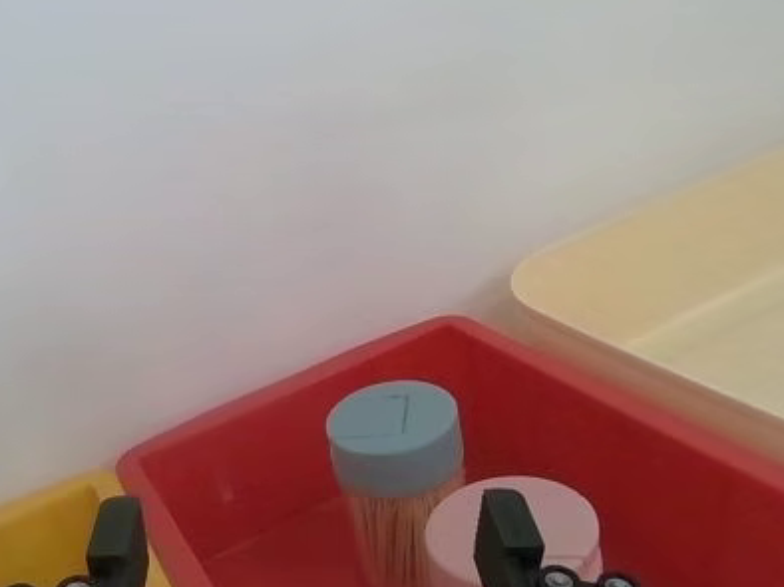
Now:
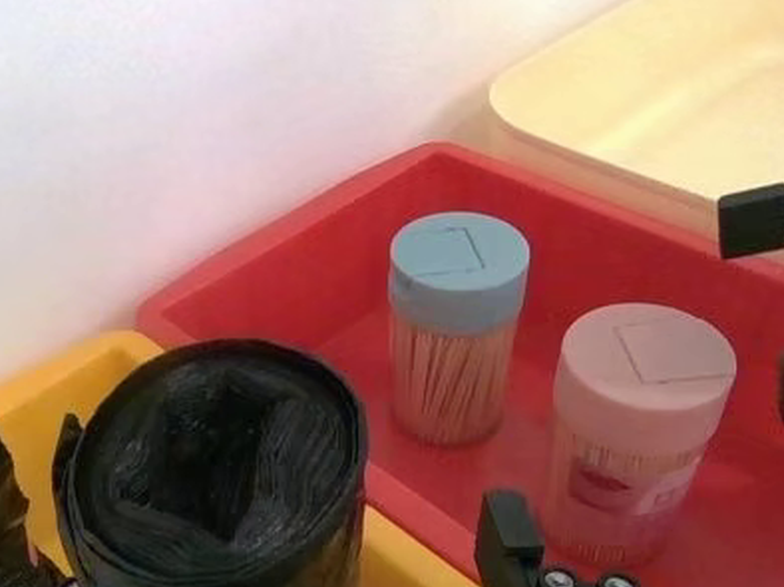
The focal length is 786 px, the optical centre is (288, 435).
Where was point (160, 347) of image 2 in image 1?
[127, 489]
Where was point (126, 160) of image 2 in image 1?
[113, 331]
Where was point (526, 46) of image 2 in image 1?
[573, 227]
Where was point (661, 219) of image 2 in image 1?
[630, 394]
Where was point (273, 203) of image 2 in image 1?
[274, 370]
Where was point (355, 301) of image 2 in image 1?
hidden
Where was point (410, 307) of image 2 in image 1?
[340, 468]
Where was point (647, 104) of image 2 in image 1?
[739, 278]
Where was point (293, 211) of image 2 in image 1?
[292, 378]
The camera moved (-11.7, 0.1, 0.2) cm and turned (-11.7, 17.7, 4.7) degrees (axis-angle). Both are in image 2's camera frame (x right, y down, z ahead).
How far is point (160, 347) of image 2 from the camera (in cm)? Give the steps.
Same point in image 1: (127, 489)
Lens distortion: small
Corrected for the turn = (127, 489) rotated by (11.7, -17.7, -4.7) degrees = (-156, 349)
Shift in x = -156 - 160 = -316 px
Pixels from centre = -156 - 288 = -444 px
Depth = (focal length * move right - pixels from centre * move ahead) / shift = (786 * (-11.7) - (-444) * 0.2) / (-316) = (-9196.2 - (-88.8)) / (-316) = -9107.4 / (-316) = 28.8 cm
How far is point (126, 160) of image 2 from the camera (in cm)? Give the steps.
Same point in image 1: (113, 331)
Lens distortion: small
Corrected for the turn = (113, 331) rotated by (11.7, -17.7, -4.7) degrees = (-206, 162)
Shift in x = -206 - 126 = -332 px
Pixels from centre = -206 - 288 = -494 px
Depth = (focal length * move right - pixels from centre * move ahead) / shift = (786 * (-11.7) - (-494) * 0.2) / (-332) = (-9196.2 - (-98.8)) / (-332) = -9097.4 / (-332) = 27.4 cm
